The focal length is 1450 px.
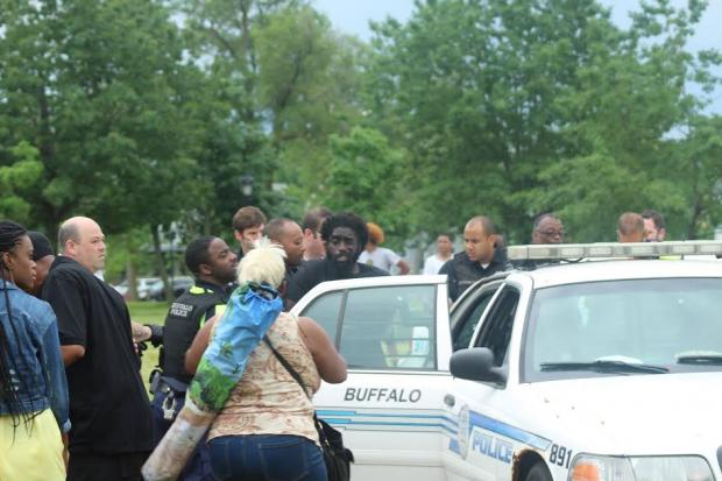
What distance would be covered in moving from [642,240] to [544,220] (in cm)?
78

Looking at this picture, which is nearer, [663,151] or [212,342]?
[212,342]

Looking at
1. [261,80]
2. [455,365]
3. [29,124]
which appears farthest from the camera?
[261,80]

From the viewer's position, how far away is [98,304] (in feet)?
22.8

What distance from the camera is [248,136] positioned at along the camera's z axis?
2391 inches

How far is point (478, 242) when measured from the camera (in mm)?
10664

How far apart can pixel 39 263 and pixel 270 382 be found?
2177 millimetres

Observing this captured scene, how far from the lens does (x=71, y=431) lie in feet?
22.8

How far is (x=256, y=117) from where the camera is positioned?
2721 inches

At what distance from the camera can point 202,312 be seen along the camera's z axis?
7625 millimetres

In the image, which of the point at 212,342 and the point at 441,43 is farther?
the point at 441,43

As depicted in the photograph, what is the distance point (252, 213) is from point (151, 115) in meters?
41.7

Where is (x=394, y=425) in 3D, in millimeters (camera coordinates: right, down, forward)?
(186, 1039, 8117)

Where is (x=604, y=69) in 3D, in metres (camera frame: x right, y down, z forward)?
(6.93, -4.86, 41.12)

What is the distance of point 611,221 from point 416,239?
21331 mm

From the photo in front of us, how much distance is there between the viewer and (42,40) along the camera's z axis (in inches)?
2025

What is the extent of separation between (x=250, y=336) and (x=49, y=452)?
931 millimetres

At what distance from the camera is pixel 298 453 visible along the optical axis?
592 cm

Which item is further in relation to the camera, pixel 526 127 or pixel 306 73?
pixel 306 73

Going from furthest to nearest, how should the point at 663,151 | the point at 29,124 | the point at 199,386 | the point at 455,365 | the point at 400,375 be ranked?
the point at 29,124
the point at 663,151
the point at 400,375
the point at 455,365
the point at 199,386

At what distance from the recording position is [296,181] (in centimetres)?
7662

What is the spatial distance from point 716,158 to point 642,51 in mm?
6385

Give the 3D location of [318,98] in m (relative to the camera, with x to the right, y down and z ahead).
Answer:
(-2.11, -7.06, 71.94)
